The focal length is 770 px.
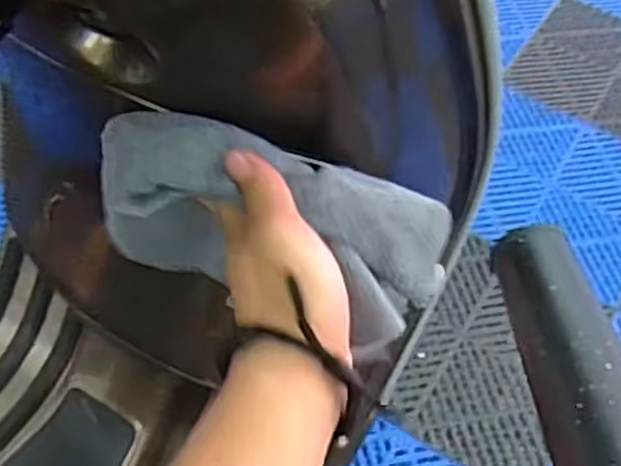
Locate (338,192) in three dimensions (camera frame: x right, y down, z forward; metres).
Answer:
(0.014, -0.020, 0.379)

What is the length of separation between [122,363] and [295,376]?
442 mm

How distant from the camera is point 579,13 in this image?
1.683 m

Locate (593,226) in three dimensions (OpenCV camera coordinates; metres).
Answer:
(0.497, -0.012, 1.354)

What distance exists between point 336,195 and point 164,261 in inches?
6.62

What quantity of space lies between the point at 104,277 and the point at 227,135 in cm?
37.2

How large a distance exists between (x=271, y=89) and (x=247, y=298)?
108 mm

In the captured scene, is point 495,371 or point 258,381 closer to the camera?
point 258,381

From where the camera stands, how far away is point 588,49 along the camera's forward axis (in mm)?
1626

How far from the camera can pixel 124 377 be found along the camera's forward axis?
71.5 centimetres

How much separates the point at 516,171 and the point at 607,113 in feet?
0.819

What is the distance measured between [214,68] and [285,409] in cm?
16.4

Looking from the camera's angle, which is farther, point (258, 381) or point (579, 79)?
point (579, 79)

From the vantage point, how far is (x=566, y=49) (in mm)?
1613

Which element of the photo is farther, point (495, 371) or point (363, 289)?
point (495, 371)

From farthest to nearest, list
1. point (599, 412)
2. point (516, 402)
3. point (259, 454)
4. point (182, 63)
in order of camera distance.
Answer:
point (516, 402) > point (182, 63) > point (259, 454) > point (599, 412)

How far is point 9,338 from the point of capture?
79.0 cm

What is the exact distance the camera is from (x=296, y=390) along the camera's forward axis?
30.9 cm

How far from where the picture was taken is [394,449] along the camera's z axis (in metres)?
1.092

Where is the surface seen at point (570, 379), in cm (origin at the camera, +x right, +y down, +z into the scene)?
(8.5, 4.8, 25.0)

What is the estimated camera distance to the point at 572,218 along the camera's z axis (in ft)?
4.473

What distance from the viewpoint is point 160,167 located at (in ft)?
1.190

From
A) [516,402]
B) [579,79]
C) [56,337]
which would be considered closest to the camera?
[56,337]
